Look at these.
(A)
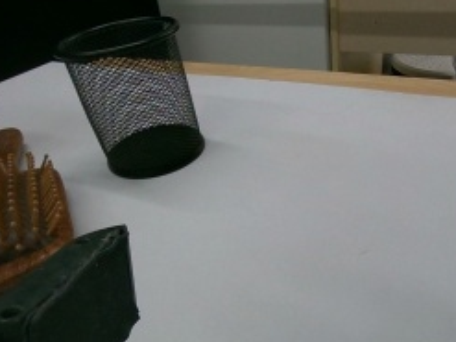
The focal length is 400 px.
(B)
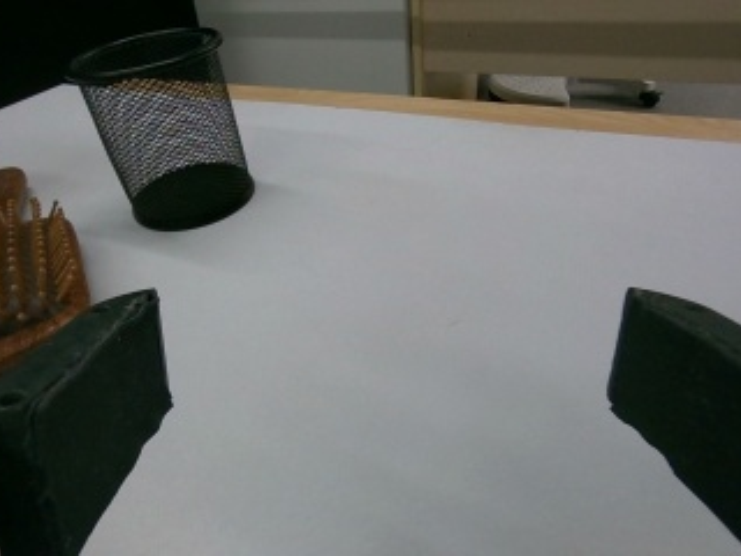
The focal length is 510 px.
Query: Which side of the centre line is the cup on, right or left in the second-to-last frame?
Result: left
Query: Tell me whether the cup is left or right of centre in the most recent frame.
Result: left
